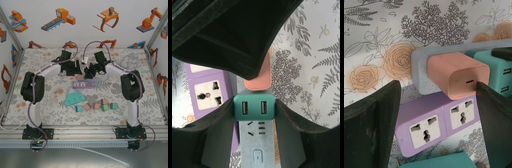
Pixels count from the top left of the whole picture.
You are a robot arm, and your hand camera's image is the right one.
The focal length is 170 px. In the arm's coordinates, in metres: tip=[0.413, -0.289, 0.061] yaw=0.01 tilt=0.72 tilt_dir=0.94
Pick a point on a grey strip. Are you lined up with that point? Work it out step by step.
Grey strip: at (422, 75)
Spot straight below the gripper: (437, 84)
Error right in the image ~ -0.002 m
Error up in the image ~ -0.002 m
Image right, in the arm's axes = (cos(yaw), sin(yaw)) = (cos(0.01), sin(0.01)) = (1.000, 0.010)
Image up, in the arm's axes = (-sin(yaw), cos(yaw)) = (-0.010, 1.000)
Move = error right * image right + error up * image up = -0.002 * (1.000, 0.010) + (-0.002) * (-0.010, 1.000) = (-0.002, -0.002) m
Target = tip + move = (0.413, -0.289) + (-0.002, -0.002) = (0.411, -0.291) m
Distance to move = sqrt((-0.002)**2 + (-0.002)**2) = 0.003 m
Lined up (within 0.02 m)? 0.003 < 0.02, so yes
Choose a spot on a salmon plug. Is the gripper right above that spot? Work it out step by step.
Salmon plug: at (457, 74)
Spot straight below the gripper: (437, 84)
Error right in the image ~ 0.011 m
Error up in the image ~ 0.012 m
Image right, in the arm's axes = (cos(yaw), sin(yaw)) = (cos(0.01), sin(0.01)) = (1.000, 0.010)
Image up, in the arm's axes = (-sin(yaw), cos(yaw)) = (-0.010, 1.000)
Move = error right * image right + error up * image up = 0.011 * (1.000, 0.010) + 0.012 * (-0.010, 1.000) = (0.011, 0.012) m
Target = tip + move = (0.413, -0.289) + (0.011, 0.012) = (0.424, -0.277) m
Distance to move = sqrt(0.011**2 + 0.012**2) = 0.016 m
Lined up (within 0.02 m)? 0.016 < 0.02, so yes
